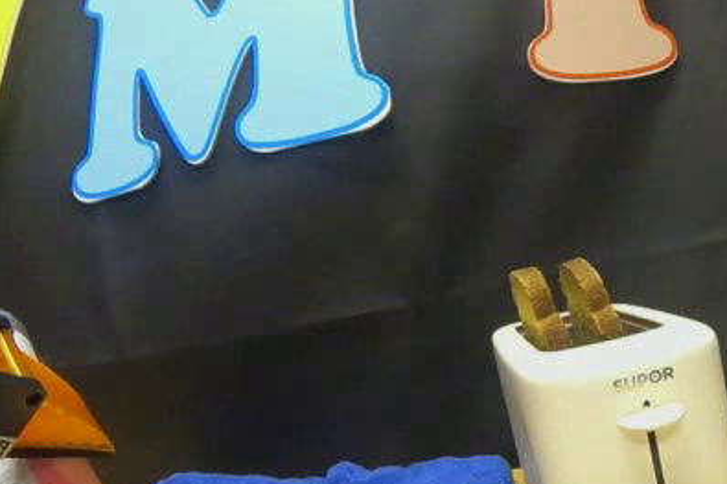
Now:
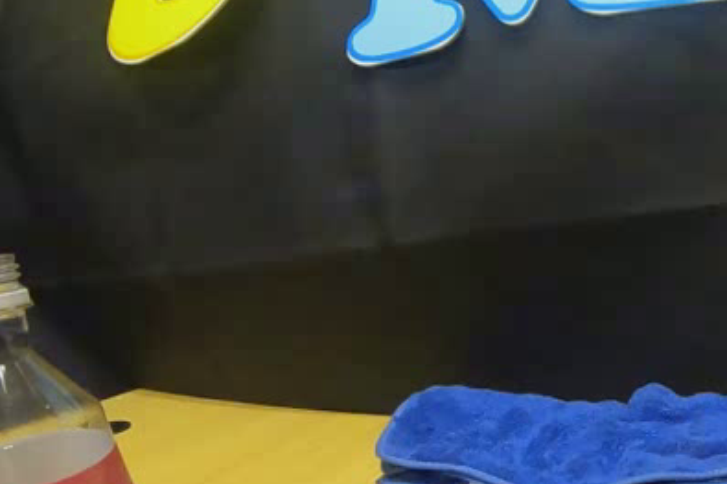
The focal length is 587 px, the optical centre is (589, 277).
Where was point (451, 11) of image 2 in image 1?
[149, 151]
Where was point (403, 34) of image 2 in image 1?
[113, 172]
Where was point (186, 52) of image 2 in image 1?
out of view
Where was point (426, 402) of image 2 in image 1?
out of view
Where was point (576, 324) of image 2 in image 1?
[276, 417]
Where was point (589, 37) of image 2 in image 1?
[257, 173]
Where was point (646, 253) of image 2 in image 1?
[318, 354]
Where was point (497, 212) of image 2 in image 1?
[199, 328]
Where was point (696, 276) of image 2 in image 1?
[362, 370]
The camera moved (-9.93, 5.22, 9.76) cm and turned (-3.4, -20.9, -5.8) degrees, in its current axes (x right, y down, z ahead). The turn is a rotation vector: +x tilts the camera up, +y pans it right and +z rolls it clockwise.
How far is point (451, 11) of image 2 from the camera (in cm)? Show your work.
Same point in image 1: (149, 151)
Lens distortion: too large to triangulate
Estimated depth ~ 42.7 cm
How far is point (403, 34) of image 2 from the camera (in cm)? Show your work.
Same point in image 1: (113, 172)
Lens distortion: too large to triangulate
Estimated depth ~ 43.5 cm
